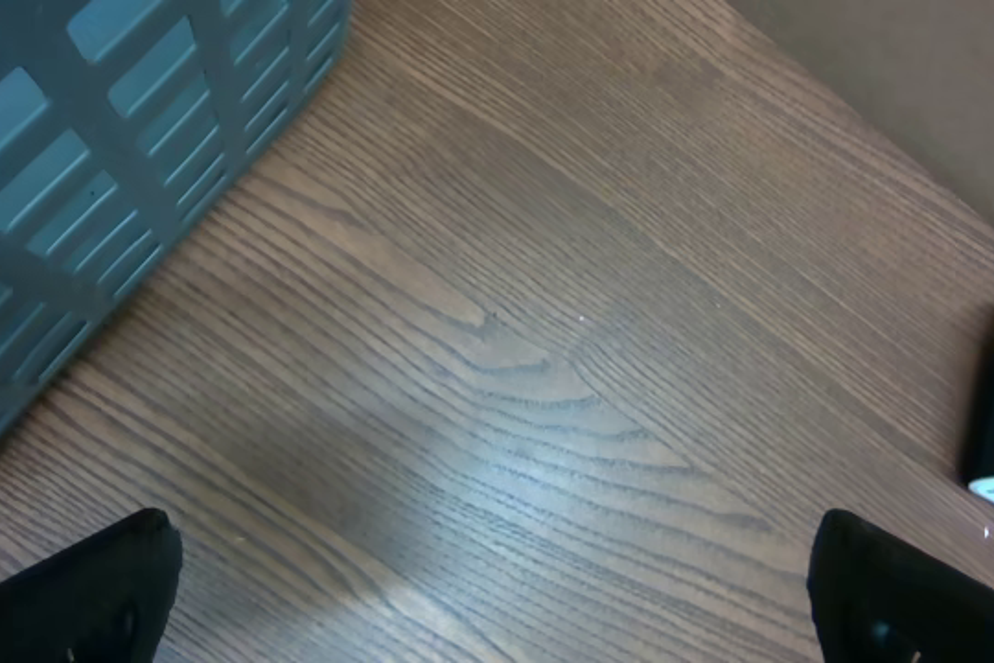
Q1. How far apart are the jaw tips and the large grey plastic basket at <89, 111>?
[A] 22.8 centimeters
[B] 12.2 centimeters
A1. [B]

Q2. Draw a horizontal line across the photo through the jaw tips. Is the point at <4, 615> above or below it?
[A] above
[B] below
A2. [B]

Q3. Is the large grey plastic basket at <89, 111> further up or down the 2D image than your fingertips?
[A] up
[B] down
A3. [A]

